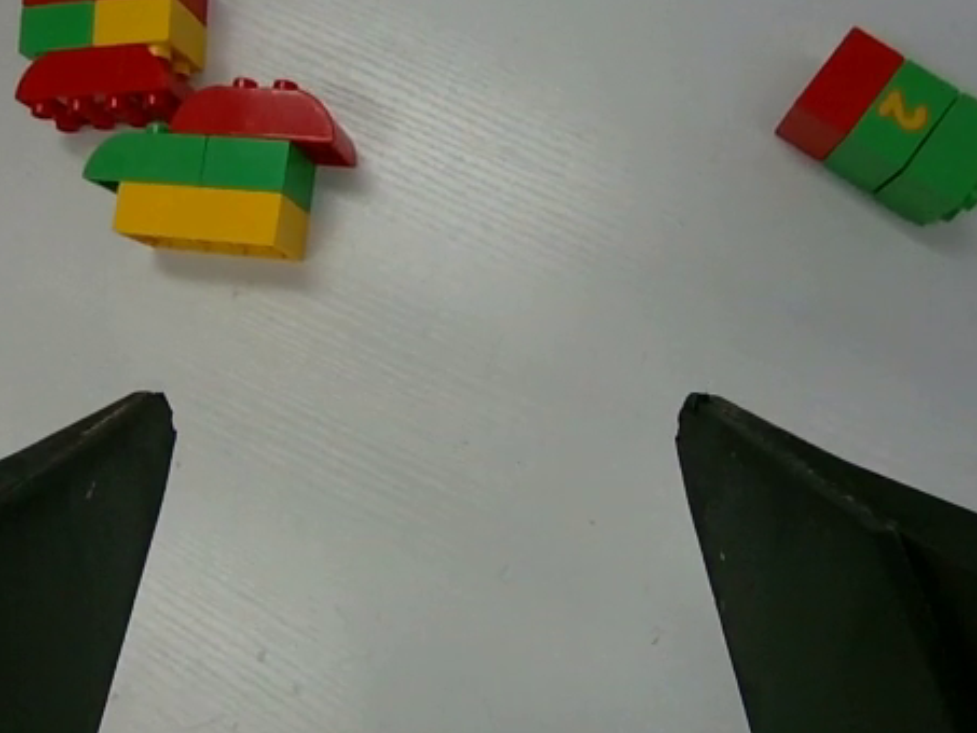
(1) If this shot were displayed unmirrored, unlike a selfie preview, is the green brick @ column 913, row 102 on the left or right of the yellow brick @ column 246, row 223?
Solution: Right.
(2) Sweeping a ruler's edge bottom-to-top across the picture, which object does it meet first, the yellow brick @ column 246, row 223 or the green brick @ column 913, row 102?
Solution: The yellow brick.
(3) If this photo were rotated a quarter turn clockwise, would the green brick @ column 913, row 102 end up above or below the yellow brick @ column 246, row 223?
Solution: Below.
